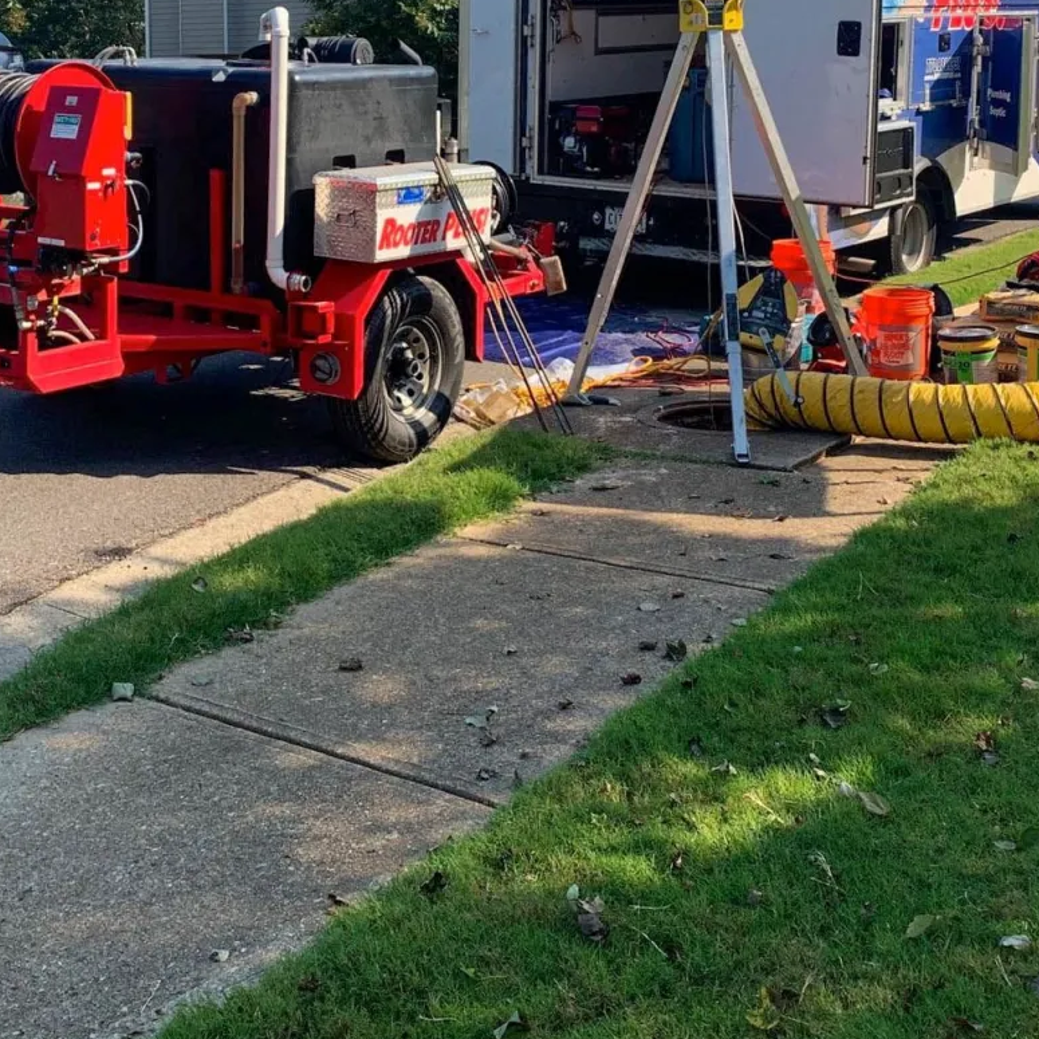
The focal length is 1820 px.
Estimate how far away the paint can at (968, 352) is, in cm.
832.0
